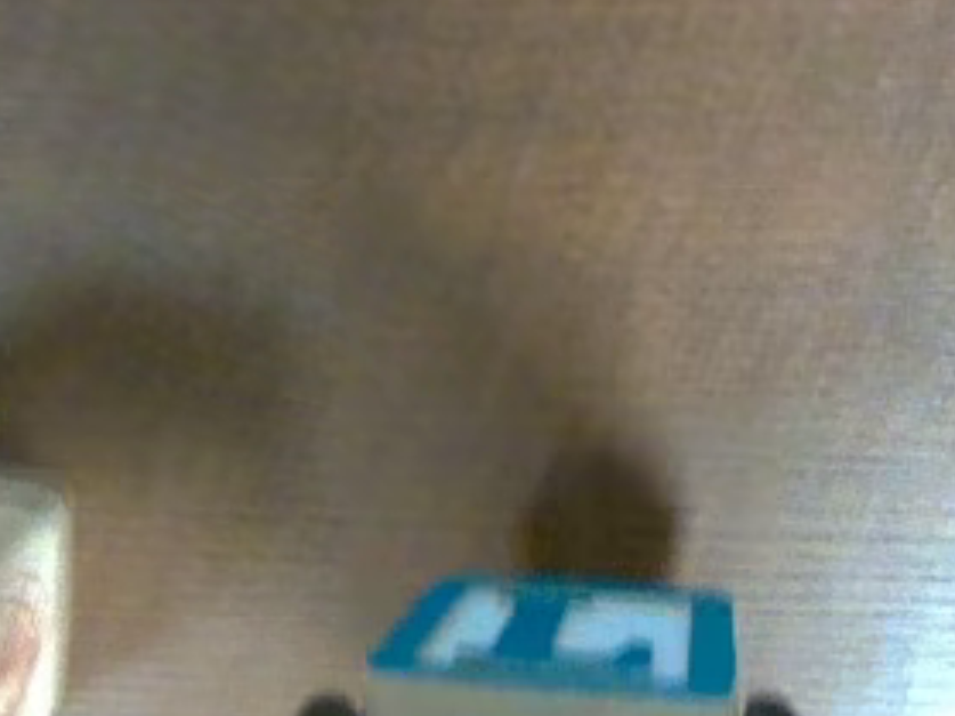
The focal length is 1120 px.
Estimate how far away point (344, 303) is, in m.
0.117
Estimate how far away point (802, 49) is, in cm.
10.7
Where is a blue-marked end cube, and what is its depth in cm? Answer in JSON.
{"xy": [501, 632], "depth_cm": 9.5}
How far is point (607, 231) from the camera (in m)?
0.113
